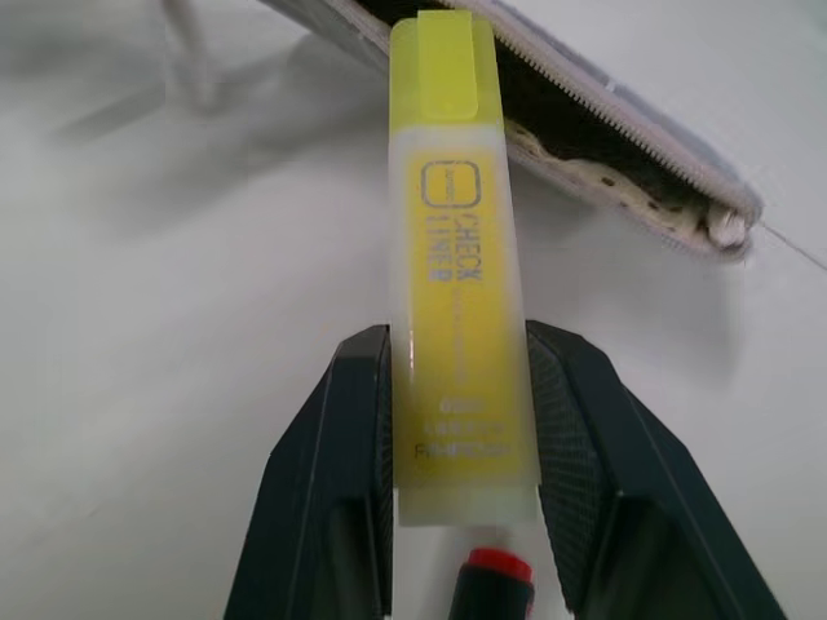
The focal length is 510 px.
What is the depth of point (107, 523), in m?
0.122
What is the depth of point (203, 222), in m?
0.180
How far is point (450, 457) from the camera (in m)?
0.082
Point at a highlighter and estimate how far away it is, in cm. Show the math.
Position in the image: (452, 270)
Edge pixels: (392, 269), (518, 266)
Apparent size = sqrt((518 - 392)^2 + (269 - 266)^2) = 126 px
Physical size: about 2.3 cm
Depth = focal length * physical size / apparent size = 510 * 2.3 / 126 = 9.3 cm
